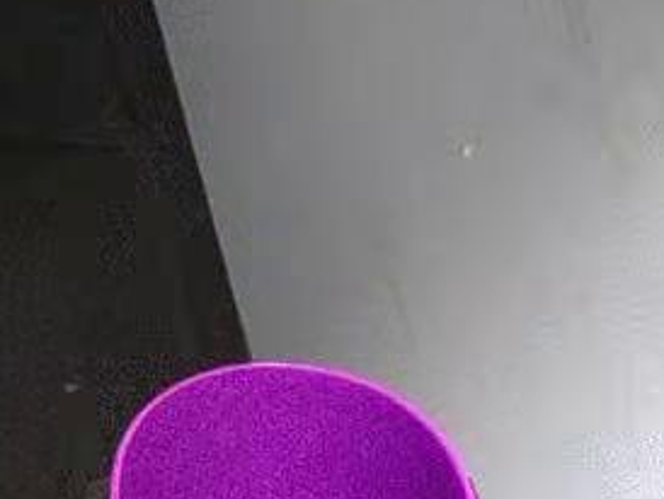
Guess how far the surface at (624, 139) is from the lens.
67.0 cm
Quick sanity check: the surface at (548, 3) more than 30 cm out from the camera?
yes
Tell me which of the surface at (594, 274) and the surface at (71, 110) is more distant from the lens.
the surface at (594, 274)
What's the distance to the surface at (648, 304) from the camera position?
67.0 cm
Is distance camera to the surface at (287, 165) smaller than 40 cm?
no
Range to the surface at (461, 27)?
71.7 cm
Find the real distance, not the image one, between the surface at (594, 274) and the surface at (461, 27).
20.2 cm
